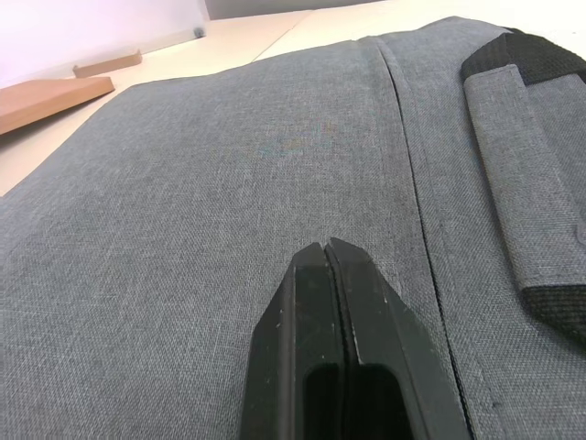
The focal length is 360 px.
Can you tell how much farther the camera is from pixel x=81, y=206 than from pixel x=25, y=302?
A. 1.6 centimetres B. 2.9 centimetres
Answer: B
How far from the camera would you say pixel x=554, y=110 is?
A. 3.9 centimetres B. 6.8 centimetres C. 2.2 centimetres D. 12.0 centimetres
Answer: D
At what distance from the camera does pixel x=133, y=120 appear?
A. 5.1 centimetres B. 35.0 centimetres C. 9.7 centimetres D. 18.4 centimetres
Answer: D
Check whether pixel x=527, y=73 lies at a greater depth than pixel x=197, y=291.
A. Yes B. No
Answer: A
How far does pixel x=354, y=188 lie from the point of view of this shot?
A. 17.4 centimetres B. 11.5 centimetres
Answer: B
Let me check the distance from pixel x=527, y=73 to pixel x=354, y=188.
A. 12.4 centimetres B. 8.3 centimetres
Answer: B
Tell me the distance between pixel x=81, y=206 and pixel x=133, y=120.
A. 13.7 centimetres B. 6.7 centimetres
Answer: B
